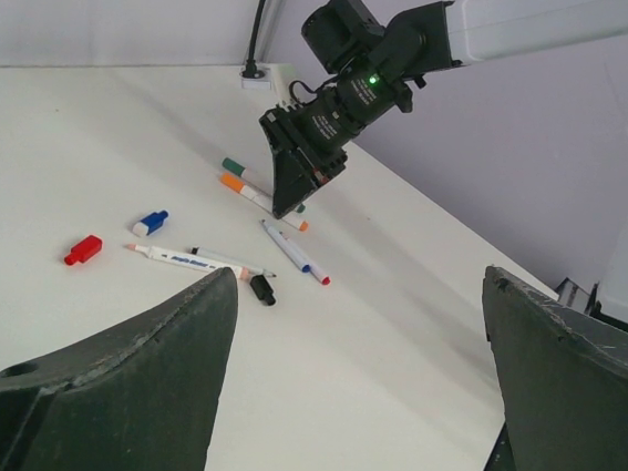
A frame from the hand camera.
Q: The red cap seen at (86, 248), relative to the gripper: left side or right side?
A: left
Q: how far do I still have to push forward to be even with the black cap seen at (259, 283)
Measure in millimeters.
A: 169
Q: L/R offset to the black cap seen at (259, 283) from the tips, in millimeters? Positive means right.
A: -100
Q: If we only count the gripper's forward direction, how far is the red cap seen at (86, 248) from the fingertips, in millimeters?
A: 161
